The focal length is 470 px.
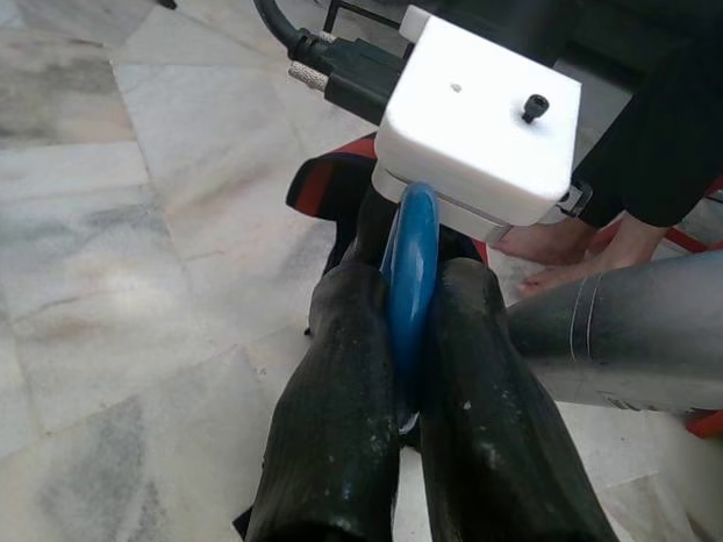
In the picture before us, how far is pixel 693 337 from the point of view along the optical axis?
0.22 meters

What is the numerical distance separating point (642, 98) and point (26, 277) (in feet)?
3.43

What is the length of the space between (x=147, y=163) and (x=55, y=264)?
0.835 ft

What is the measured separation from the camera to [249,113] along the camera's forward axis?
1.01 metres

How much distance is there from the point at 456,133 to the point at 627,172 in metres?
0.81

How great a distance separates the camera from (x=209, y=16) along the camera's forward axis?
3.682ft

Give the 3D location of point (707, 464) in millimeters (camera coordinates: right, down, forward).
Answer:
(697, 390, 933)

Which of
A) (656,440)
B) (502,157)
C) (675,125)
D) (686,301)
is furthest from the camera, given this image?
(656,440)

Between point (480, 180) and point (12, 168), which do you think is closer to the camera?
point (480, 180)

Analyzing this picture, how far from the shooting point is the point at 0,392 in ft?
2.25

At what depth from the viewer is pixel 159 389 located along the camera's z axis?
72.8cm

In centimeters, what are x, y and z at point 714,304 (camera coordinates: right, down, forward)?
(16.3, 1.5, 21.4)

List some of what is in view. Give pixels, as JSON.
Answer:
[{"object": "rigid blue plastic hanger", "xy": [409, 271]}]

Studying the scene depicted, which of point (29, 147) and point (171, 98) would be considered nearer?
point (29, 147)

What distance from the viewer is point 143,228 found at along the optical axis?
0.85m

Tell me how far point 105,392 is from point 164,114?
57.4 centimetres

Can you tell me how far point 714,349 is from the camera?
0.703ft

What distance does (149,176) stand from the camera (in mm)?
899
